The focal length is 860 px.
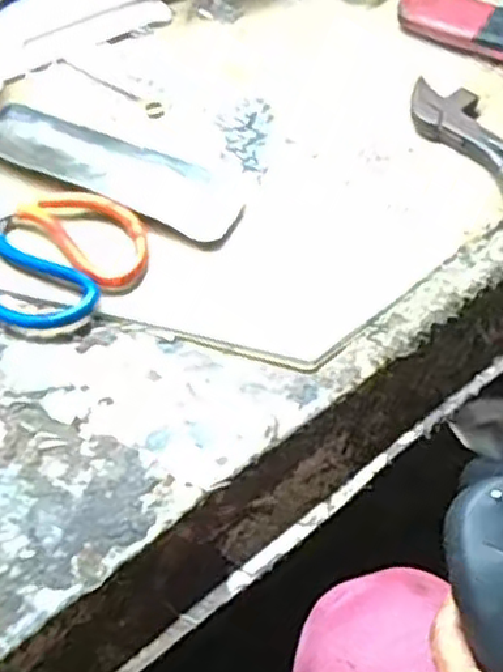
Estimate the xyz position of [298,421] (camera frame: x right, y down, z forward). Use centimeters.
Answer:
(2.7, 4.9, 48.0)

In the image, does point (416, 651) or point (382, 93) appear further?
point (382, 93)

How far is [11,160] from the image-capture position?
618mm

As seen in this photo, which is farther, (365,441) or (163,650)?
(365,441)

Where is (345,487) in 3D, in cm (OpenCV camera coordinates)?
(5.7, 9.2, 51.0)

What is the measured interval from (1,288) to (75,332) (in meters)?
0.060

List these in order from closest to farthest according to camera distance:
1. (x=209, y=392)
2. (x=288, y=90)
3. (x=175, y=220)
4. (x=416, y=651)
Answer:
(x=416, y=651)
(x=209, y=392)
(x=175, y=220)
(x=288, y=90)

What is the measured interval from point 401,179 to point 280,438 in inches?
8.15

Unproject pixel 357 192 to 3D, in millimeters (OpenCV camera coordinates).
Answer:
(71, -93, 583)

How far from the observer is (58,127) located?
24.70 inches

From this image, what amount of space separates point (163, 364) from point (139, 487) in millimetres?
81

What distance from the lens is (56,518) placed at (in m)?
0.461

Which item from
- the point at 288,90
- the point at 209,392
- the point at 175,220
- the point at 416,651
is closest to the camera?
the point at 416,651

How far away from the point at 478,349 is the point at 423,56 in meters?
0.231

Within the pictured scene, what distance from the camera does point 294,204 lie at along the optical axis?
0.587 metres

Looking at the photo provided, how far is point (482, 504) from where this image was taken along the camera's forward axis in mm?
406

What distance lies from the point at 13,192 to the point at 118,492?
0.235 metres

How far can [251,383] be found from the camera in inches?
19.69

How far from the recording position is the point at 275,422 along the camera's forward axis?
1.579 feet

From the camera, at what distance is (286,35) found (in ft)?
2.236

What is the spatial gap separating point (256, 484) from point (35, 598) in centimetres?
13.8

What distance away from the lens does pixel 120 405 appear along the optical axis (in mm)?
501

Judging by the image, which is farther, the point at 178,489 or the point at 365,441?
the point at 365,441
